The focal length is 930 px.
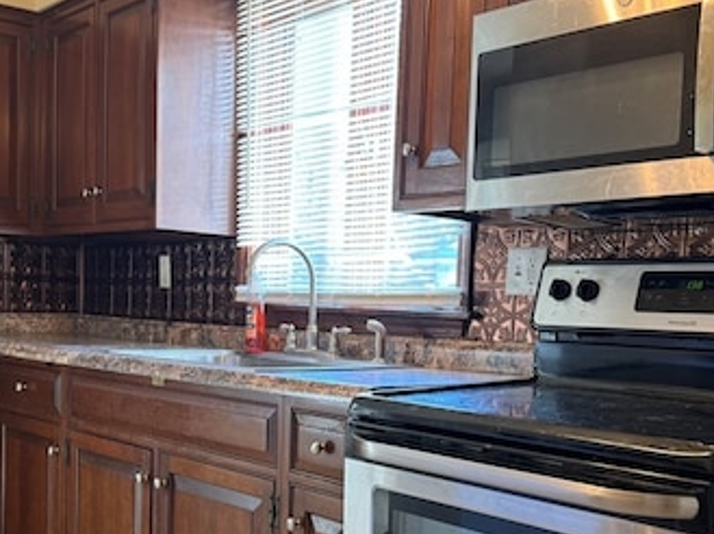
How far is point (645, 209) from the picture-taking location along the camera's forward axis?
184cm

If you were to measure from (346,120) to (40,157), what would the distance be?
1.56 metres

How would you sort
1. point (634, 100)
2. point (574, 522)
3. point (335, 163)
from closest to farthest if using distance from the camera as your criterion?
point (574, 522)
point (634, 100)
point (335, 163)

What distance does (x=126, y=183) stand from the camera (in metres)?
3.35

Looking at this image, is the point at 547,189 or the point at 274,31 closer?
the point at 547,189

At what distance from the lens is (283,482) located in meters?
2.04

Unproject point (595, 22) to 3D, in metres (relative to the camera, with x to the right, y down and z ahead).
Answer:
(0.45, -0.45, 1.80)

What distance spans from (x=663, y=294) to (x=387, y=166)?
1.17 m

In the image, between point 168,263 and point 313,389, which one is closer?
point 313,389

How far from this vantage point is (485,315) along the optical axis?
2381mm

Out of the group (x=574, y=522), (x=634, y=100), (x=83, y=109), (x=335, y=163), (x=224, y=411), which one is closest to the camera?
(x=574, y=522)

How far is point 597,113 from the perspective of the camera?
1.78 metres

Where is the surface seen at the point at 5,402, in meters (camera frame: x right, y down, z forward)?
(-1.22, 0.47, 3.23)

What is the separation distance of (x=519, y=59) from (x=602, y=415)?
76cm

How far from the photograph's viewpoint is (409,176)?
224 centimetres

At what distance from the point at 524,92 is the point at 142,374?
1245mm

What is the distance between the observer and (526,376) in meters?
2.20

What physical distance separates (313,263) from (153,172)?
0.66 meters

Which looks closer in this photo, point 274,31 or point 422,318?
point 422,318

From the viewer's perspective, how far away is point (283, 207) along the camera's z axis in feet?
10.5

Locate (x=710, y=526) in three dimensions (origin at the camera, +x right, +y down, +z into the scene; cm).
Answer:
(49, 36, 124)

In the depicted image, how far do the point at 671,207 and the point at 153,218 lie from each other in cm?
195

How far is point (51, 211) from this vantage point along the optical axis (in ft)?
12.6
